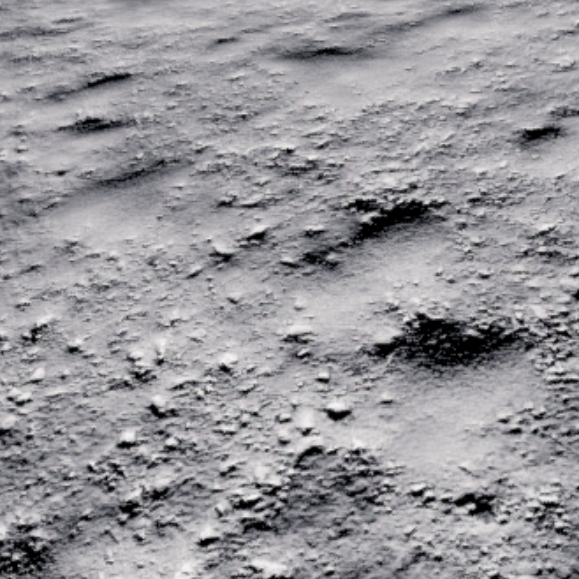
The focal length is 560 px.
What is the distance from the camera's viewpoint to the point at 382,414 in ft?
8.20

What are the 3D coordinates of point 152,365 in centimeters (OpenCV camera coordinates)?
(-66, 36, 306)

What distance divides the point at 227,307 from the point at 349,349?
79 centimetres

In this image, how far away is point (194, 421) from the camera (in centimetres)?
274

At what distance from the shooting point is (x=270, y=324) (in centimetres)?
307

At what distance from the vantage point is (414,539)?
2.10 m

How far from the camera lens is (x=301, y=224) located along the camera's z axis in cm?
363

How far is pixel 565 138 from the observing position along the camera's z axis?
11.9 ft

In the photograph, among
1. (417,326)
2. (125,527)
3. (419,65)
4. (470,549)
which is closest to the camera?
(470,549)

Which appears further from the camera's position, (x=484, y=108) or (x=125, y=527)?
(x=484, y=108)

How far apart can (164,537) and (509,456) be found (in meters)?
1.36

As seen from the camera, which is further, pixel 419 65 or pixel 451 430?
pixel 419 65

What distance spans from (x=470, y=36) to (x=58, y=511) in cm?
527

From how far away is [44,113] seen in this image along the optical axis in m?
5.79

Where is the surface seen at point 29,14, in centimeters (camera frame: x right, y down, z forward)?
(-369, -401, 841)

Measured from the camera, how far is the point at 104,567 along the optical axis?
2.36 metres

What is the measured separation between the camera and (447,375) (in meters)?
2.54

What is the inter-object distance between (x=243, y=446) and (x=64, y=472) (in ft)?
2.57

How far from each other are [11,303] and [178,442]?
1685 mm

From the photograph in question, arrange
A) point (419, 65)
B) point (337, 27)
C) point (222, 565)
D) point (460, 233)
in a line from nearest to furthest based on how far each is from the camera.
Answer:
point (222, 565)
point (460, 233)
point (419, 65)
point (337, 27)

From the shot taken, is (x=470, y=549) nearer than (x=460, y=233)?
Yes

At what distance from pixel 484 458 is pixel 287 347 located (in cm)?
110

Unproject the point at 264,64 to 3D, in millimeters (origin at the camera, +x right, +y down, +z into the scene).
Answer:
(-239, -2382, 5798)
